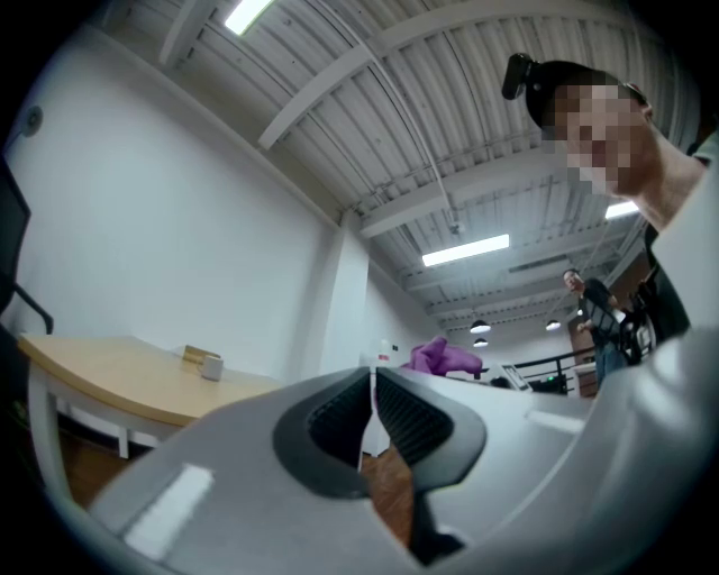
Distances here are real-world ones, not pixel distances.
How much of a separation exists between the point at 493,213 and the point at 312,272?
2.68m

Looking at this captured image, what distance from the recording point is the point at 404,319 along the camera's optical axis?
138.71 inches

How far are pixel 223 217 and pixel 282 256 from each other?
63.0cm

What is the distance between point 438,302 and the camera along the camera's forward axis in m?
4.86

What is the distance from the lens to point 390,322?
296.1 cm

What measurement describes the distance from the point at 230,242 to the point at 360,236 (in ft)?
5.19

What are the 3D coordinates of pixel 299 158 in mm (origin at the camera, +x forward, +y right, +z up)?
(1691, -844, 1540)

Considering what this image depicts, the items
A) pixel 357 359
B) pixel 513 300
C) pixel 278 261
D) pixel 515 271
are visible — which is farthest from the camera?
pixel 513 300

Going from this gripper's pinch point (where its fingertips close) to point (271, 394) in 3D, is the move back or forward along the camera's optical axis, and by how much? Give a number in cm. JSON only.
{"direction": "back", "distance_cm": 4.0}

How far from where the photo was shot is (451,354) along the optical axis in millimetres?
190

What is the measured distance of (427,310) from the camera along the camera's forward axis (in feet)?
16.19

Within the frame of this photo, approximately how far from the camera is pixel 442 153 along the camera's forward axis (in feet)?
5.07

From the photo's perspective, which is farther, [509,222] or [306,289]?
[509,222]

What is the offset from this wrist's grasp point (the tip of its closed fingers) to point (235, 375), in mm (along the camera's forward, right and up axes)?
(668, -799, -484)

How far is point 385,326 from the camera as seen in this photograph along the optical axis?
281.1 cm

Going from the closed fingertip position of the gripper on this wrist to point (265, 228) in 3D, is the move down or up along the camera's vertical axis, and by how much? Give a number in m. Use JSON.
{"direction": "up", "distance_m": 0.587}

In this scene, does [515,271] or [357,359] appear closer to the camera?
[357,359]

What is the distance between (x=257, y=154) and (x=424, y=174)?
6.158 feet

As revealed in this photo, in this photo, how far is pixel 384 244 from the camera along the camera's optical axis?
2.95m

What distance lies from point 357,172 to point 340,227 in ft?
2.41

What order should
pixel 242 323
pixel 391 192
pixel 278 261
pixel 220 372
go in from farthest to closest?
pixel 391 192 → pixel 278 261 → pixel 242 323 → pixel 220 372

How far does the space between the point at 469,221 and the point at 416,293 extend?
7.914 ft

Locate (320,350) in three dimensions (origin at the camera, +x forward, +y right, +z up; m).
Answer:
(1.362, -0.411, -0.564)

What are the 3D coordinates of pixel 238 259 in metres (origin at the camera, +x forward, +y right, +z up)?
(1.152, -1.041, 0.203)

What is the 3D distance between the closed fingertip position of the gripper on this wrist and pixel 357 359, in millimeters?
1721

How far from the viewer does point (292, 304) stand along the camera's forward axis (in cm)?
149.9
